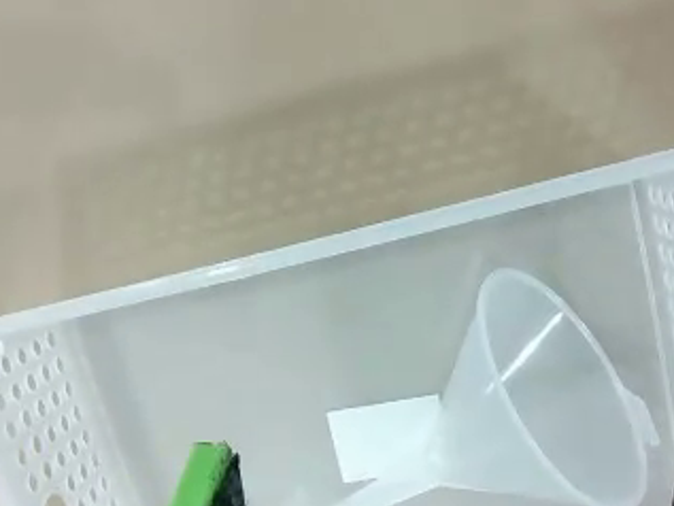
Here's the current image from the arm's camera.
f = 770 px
Input: Estimate depth: the spot at (x=598, y=383). (Unit: inches) Format: JSON
Output: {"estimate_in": 12.7}
Input: In this picture, how far from the camera is the spot at (x=324, y=451) in inches? Format: JSON
Output: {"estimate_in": 13.6}
Input: Depth to the spot at (x=277, y=205), please. (Unit: inches) Format: JSON
Output: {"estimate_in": 12.9}
Input: Estimate the distance from the camera to the spot at (x=434, y=100). (Unit: inches) Format: JSON
Output: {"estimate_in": 12.2}
Input: Quick one: depth of the spot at (x=579, y=451) in inches? Format: JSON
Output: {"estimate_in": 12.9}
